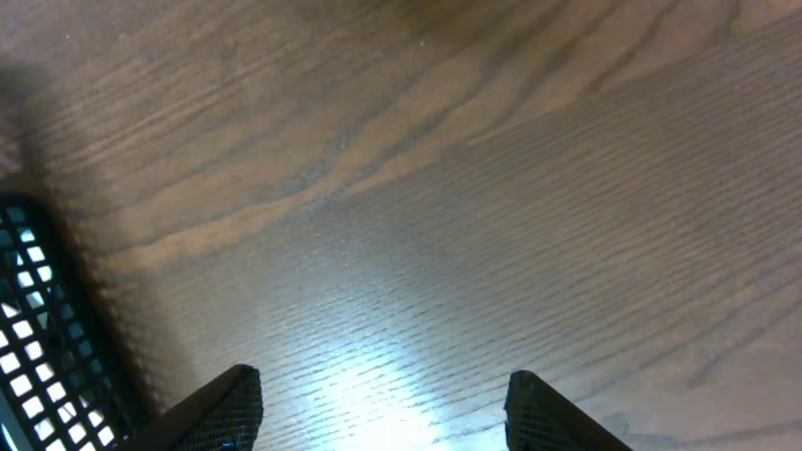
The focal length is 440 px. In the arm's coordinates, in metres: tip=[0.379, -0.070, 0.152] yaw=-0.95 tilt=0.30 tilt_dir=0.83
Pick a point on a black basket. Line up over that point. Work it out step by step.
Black basket: pixel (38, 365)
Where the gripper would land: (400, 264)
Error right in the image: about -0.183 m
Error up in the image: about -0.046 m
Image right, in the arm's axes = (cos(yaw), sin(yaw)) = (cos(-0.95), sin(-0.95)) = (0.582, -0.813)
Image up, in the arm's axes = (-sin(yaw), cos(yaw)) = (0.813, 0.582)
Move = error right * image right + error up * image up = -0.183 * (0.582, -0.813) + (-0.046) * (0.813, 0.582) = (-0.144, 0.122) m
Target = tip + move = (0.379, -0.070) + (-0.144, 0.122) = (0.235, 0.052) m
Distance to move = sqrt((-0.144)^2 + 0.122^2) = 0.189 m
Already lined up (within 0.02 m)? 0.189 >= 0.02, so no
